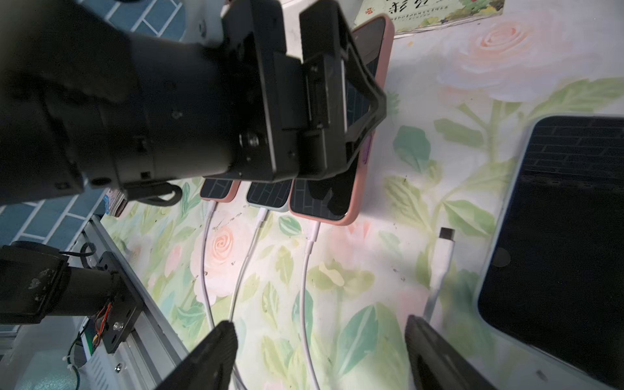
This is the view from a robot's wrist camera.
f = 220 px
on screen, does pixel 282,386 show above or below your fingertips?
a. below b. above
a
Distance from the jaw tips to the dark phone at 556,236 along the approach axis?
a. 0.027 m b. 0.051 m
b
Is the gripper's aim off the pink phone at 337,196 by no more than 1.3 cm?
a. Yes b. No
b
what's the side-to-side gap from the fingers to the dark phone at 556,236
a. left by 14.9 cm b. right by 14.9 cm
b
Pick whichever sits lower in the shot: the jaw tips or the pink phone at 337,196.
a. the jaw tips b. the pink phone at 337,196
a
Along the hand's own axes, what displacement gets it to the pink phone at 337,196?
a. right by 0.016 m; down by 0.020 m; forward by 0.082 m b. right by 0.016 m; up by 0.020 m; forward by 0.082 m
b
